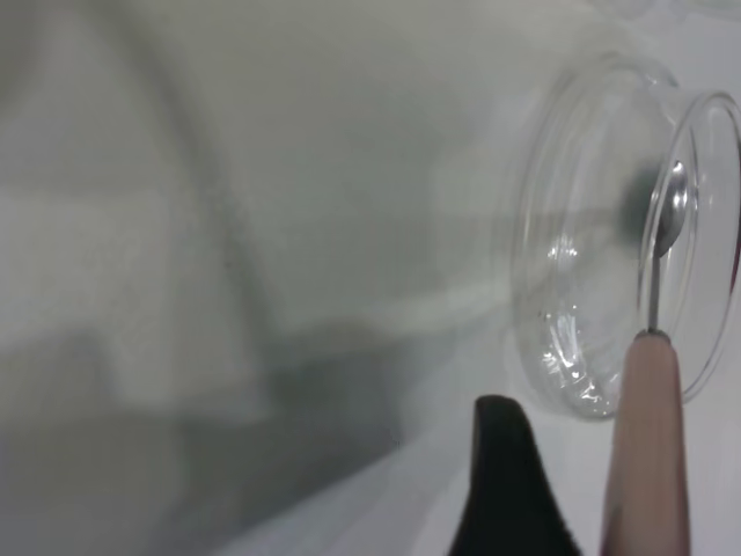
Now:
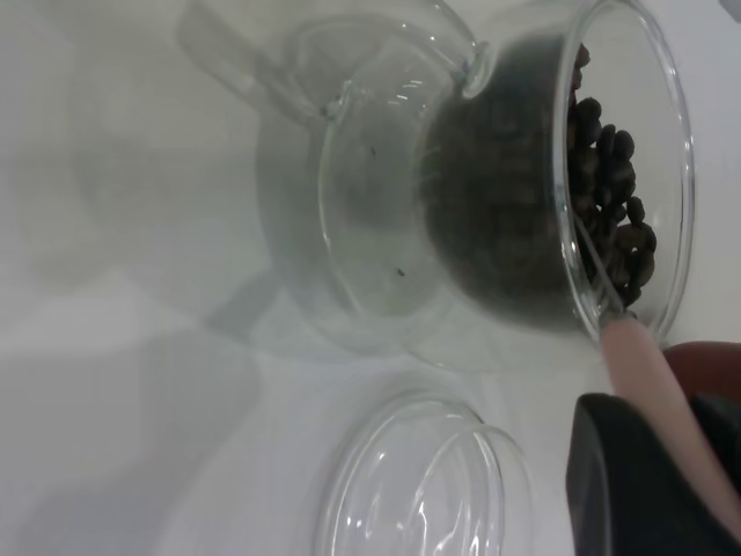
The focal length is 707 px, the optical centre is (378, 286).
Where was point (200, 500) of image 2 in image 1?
[399, 114]
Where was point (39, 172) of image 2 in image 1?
out of view
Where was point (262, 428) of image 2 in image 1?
[466, 41]
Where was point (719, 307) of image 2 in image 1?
out of view
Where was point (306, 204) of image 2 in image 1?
out of view
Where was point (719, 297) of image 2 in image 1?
out of view
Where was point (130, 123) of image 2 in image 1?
out of view
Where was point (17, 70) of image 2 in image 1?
out of view
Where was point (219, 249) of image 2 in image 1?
out of view
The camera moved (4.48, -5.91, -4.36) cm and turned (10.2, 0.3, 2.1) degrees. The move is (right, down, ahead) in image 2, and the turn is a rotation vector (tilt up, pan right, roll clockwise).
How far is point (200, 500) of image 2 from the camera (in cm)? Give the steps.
Match in image 1: (399, 114)
Lens distortion: small
Corrected for the turn = (399, 114) rotated by (-10.2, -0.3, -2.1) degrees = (391, 243)
Disparity in y = 243 - 500 = -257 px
Pixels from centre = 243 - 286 = -43 px
Depth = (focal length × move down - pixels from centre × move ahead) / disparity = (707 × (-5.91) - (-43) × (-4.36)) / (-257) = (-4178.37 - 187.48) / (-257) = -4365.85 / (-257) = 17.0 cm
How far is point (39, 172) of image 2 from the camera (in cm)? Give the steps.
Match in image 1: out of view, so can't triangulate
Depth ≈ 14.2 cm
